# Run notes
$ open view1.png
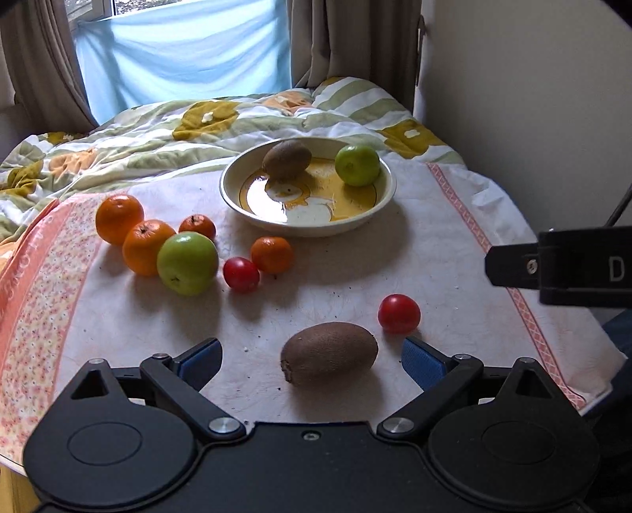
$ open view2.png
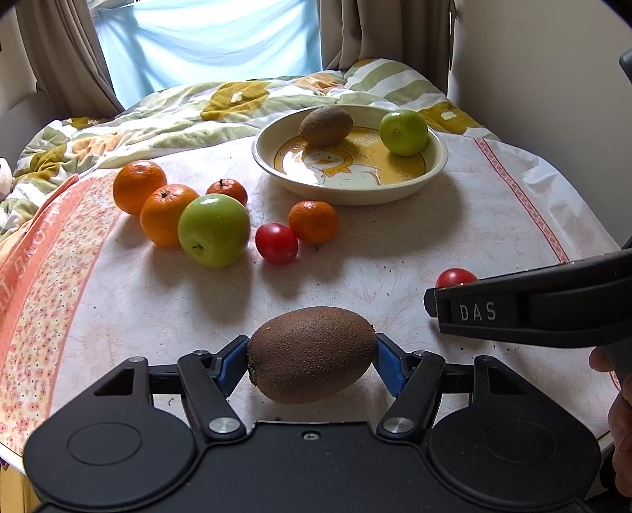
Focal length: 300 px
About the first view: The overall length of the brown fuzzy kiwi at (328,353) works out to seven centimetres.
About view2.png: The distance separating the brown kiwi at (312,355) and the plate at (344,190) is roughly fourteen centimetres.
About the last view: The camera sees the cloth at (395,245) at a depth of twenty-three centimetres.
